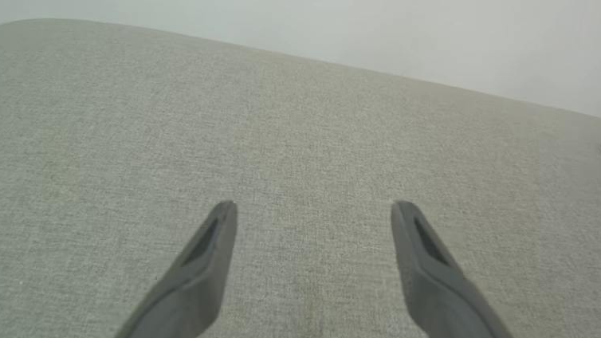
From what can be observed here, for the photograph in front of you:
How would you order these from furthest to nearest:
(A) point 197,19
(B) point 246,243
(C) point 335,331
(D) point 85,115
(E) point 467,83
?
1. (E) point 467,83
2. (A) point 197,19
3. (D) point 85,115
4. (B) point 246,243
5. (C) point 335,331

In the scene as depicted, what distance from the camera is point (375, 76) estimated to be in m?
0.40

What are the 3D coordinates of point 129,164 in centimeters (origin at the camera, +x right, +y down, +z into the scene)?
(-9.5, -0.2, 21.4)

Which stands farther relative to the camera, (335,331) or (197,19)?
(197,19)

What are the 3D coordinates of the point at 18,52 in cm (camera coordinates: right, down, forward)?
(-22.7, -9.4, 30.7)

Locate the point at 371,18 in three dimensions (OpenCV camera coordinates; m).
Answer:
(0.100, -0.214, 0.550)

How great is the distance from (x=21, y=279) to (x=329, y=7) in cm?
49.4

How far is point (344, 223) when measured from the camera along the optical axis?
0.675 feet

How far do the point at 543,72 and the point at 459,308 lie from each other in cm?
66.6

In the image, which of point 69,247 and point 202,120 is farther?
point 202,120

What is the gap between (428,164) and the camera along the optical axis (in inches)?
10.28

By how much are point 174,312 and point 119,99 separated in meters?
0.23

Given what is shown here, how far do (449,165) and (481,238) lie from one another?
65mm

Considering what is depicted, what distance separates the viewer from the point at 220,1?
0.53 m

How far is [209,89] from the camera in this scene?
292 mm

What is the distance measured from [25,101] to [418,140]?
0.27 meters

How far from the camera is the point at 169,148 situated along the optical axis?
22.8 centimetres

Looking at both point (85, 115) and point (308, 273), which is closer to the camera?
point (308, 273)

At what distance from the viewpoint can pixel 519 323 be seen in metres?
0.18

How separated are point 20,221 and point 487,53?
61.3 centimetres

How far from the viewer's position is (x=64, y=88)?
0.27m

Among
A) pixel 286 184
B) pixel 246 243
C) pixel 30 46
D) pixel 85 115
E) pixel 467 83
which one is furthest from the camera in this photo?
pixel 467 83

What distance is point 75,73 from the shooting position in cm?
28.6
